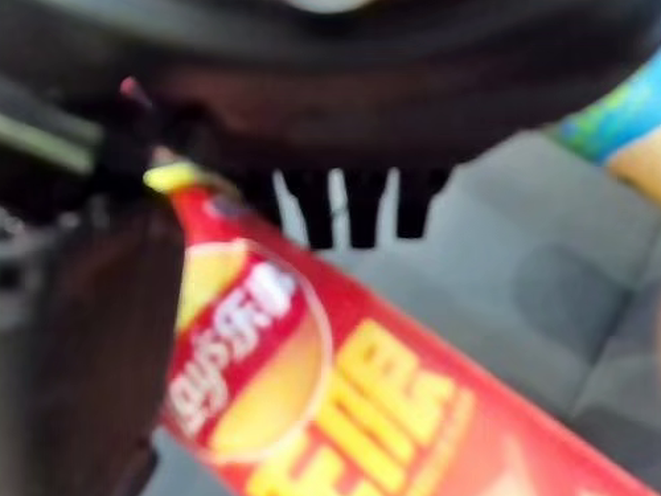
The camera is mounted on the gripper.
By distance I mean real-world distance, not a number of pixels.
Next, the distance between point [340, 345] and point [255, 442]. approx. 3.3 cm
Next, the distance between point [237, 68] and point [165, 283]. approx. 4.3 cm
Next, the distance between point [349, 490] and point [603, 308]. approx. 25.0 cm
